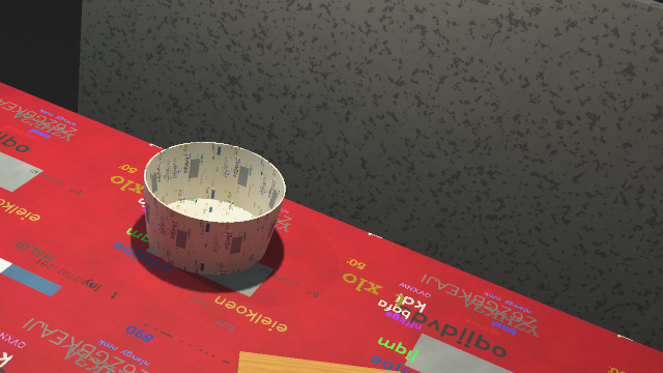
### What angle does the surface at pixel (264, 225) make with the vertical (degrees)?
5

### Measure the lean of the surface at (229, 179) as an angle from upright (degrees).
7

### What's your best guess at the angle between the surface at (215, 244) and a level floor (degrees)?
84

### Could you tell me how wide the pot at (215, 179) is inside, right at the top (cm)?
14.7

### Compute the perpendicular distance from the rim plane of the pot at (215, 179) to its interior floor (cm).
7.2

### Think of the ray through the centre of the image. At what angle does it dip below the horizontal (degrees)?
33

